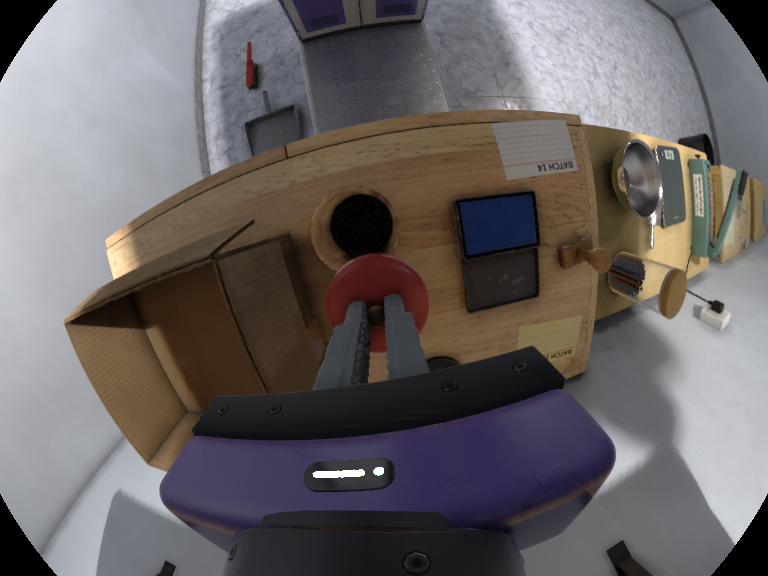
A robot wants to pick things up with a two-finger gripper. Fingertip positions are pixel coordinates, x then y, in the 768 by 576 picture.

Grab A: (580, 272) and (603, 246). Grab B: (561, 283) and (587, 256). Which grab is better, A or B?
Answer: A

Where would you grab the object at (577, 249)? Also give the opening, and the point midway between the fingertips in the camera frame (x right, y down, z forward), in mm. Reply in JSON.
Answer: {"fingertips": [[573, 269], [606, 242]], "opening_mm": 72, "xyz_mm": [268, -42, 264]}

